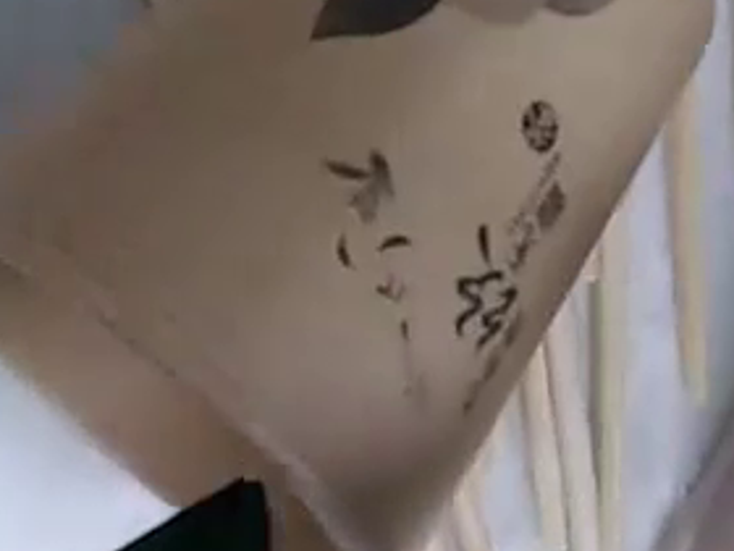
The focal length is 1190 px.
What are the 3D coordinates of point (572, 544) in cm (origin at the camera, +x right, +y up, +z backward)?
(3.7, -4.8, -21.4)

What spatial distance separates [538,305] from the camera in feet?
0.41

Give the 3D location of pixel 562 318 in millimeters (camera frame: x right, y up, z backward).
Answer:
(34, -8, -212)

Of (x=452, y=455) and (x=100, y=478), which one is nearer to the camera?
(x=452, y=455)

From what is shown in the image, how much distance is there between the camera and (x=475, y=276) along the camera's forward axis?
117mm

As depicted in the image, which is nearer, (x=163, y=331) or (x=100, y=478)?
(x=163, y=331)

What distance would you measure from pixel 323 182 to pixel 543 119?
1.04 inches

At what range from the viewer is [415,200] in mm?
113

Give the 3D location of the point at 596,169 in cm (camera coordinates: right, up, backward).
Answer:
(2.4, 1.1, -12.9)

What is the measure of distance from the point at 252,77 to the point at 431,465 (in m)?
0.04

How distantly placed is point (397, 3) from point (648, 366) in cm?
11.9

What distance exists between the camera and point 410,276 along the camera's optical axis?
0.11 metres

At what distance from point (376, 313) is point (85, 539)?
8.9cm

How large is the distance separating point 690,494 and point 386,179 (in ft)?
0.44

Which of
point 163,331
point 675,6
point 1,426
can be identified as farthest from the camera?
point 1,426

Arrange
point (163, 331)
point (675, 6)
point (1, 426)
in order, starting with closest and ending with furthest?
1. point (163, 331)
2. point (675, 6)
3. point (1, 426)

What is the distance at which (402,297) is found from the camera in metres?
0.11

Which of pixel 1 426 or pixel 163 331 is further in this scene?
pixel 1 426

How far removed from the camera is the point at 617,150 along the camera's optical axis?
13.2 cm

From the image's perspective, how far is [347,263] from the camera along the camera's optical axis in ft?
0.36

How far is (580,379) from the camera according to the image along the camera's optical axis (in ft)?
0.70

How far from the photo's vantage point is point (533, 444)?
0.21 metres

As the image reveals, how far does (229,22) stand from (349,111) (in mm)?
16
